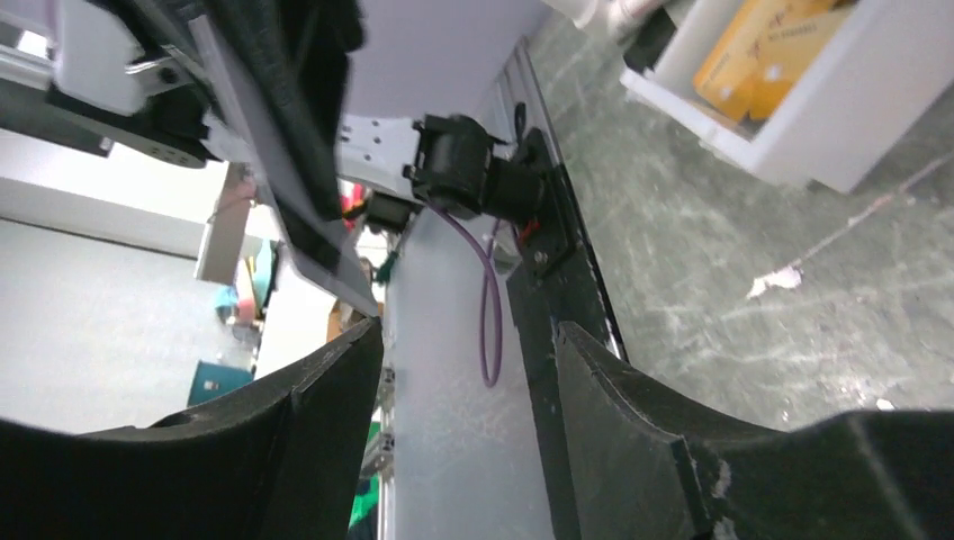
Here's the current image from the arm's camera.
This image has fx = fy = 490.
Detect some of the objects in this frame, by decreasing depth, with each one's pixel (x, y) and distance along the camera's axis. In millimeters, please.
yellow package: [727, 80]; 318 mm
yellow package: [788, 51]; 281 mm
white plastic bin: [889, 61]; 202 mm

